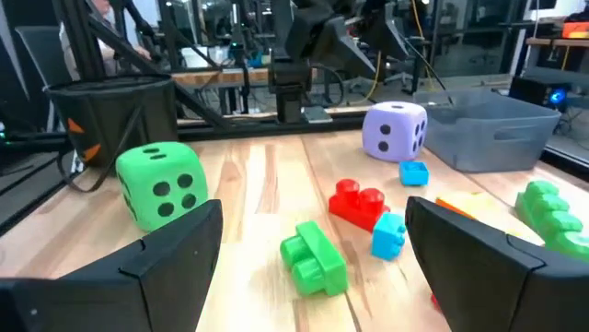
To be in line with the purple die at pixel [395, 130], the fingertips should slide 0.146 metres right.
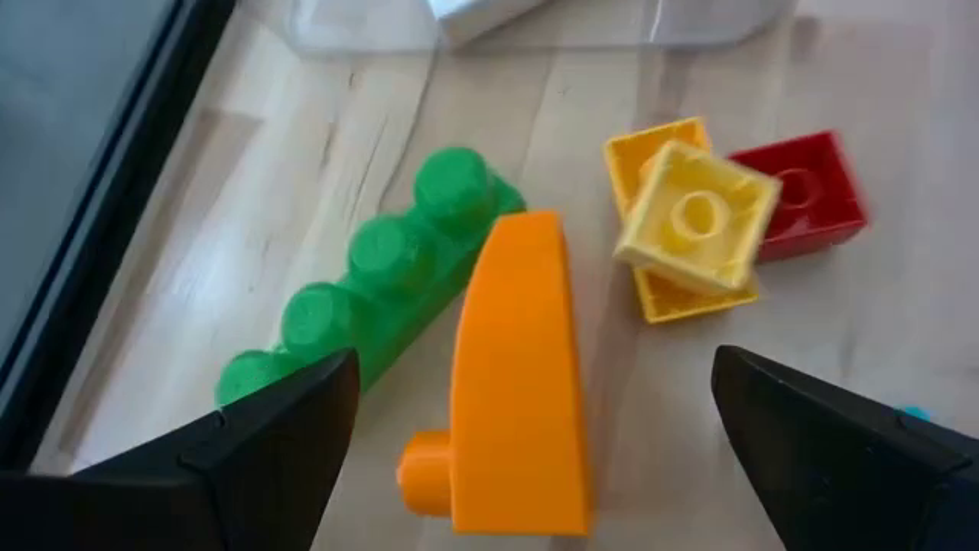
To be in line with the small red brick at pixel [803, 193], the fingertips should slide 0.083 metres right.
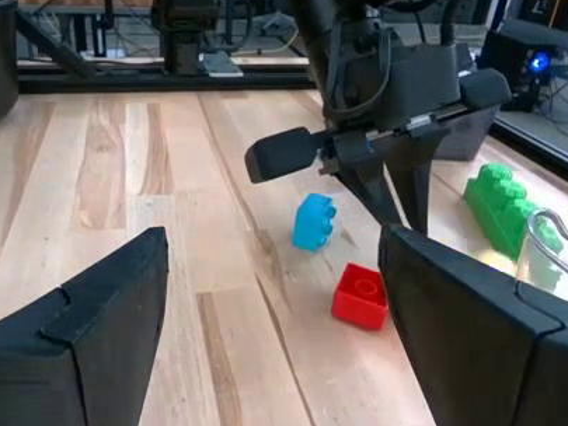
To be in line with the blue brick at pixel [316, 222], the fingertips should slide 0.046 metres right.
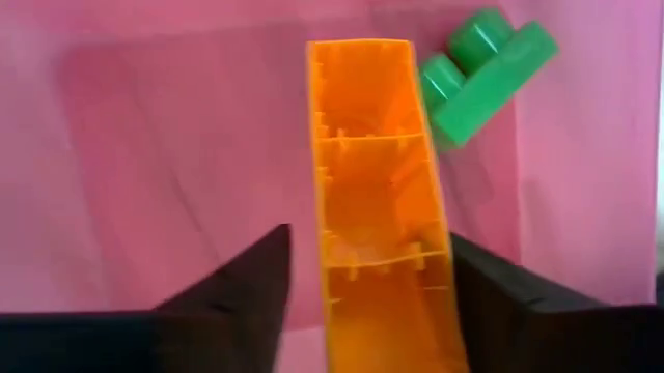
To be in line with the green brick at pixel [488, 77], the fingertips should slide 0.061 metres right.
